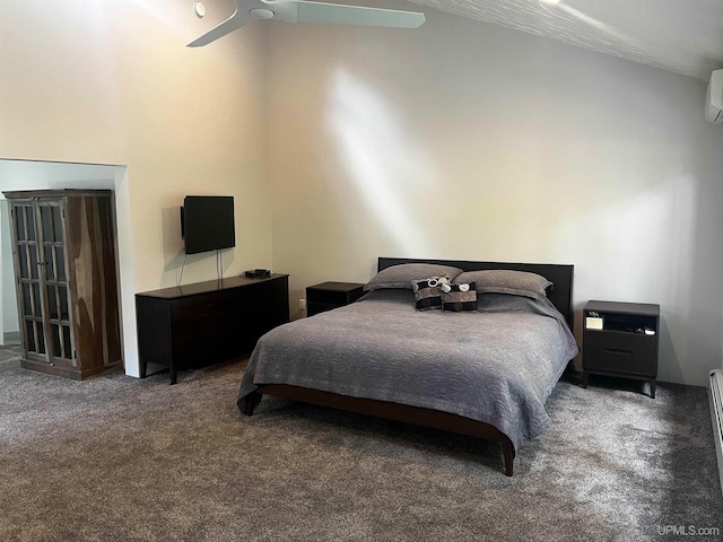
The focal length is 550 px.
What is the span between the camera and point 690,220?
423cm

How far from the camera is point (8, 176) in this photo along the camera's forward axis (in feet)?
18.3

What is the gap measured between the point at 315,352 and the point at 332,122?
297 cm

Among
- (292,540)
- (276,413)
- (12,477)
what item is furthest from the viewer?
(276,413)

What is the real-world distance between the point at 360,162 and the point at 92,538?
4.06 m

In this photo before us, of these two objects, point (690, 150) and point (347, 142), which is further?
point (347, 142)

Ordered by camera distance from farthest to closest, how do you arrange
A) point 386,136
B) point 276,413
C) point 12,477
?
point 386,136
point 276,413
point 12,477

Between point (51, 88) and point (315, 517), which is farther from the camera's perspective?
point (51, 88)

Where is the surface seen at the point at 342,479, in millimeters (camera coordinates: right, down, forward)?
(-100, 1119, 2969)

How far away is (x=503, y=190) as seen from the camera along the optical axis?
4.91m

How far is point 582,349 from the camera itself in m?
4.27

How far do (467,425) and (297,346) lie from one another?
47.6 inches

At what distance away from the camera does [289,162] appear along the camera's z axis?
19.7 ft

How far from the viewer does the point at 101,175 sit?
483 centimetres

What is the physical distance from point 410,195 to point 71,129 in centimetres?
293

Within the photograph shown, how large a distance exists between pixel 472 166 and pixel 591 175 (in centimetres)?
101

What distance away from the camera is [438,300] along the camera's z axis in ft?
15.0

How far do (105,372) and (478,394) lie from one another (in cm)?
344

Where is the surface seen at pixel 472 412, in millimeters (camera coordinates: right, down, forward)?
(609, 776, 3025)

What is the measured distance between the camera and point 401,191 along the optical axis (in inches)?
212

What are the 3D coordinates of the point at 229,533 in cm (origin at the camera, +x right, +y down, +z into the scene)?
(-59, 118, 249)

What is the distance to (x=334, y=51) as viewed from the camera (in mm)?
5574

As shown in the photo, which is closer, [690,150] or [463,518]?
[463,518]
